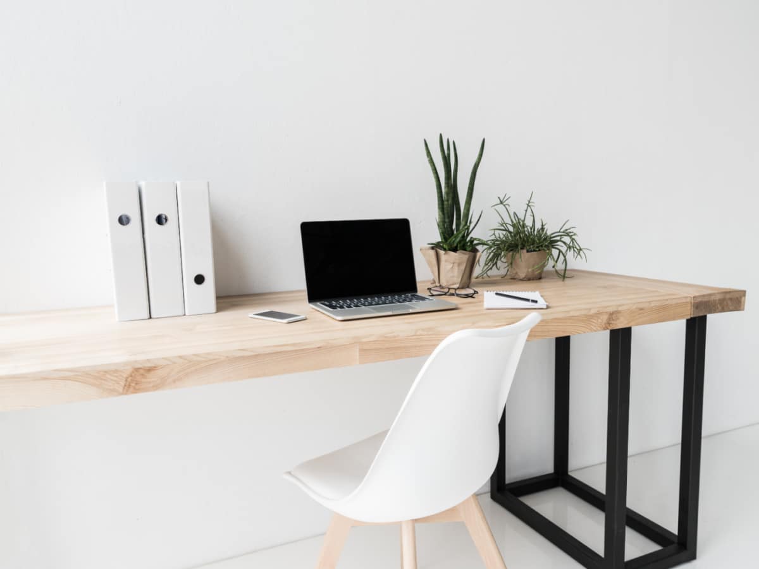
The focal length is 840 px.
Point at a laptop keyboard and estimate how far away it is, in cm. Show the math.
Pixel: (372, 301)
Edges: (322, 304), (430, 298)
Size in pixels = √((430 - 322)² + (304 - 298)²) = 108 px
True size ≈ 26.9 cm
Depth = focal length × true size / size in pixels = 840 × 26.9 / 108 = 209.2 cm
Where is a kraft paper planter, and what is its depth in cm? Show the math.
Pixel: (451, 266)
Edges: (424, 259), (474, 272)
Size in pixels = √((474 - 424)² + (272 - 259)²) = 52 px
True size ≈ 13.8 cm
Depth = focal length × true size / size in pixels = 840 × 13.8 / 52 = 222.9 cm
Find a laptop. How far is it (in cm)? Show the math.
Pixel: (363, 269)
Edges: (303, 246), (455, 304)
Size in pixels = √((455 - 303)² + (304 - 246)²) = 163 px
True size ≈ 41.7 cm
Depth = focal length × true size / size in pixels = 840 × 41.7 / 163 = 214.9 cm
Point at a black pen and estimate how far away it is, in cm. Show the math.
Pixel: (517, 297)
Edges: (496, 293), (536, 302)
Size in pixels = √((536 - 496)² + (302 - 293)²) = 41 px
True size ≈ 10.4 cm
Depth = focal length × true size / size in pixels = 840 × 10.4 / 41 = 213.1 cm
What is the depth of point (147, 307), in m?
1.961
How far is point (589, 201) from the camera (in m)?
2.780
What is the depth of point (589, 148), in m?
2.757
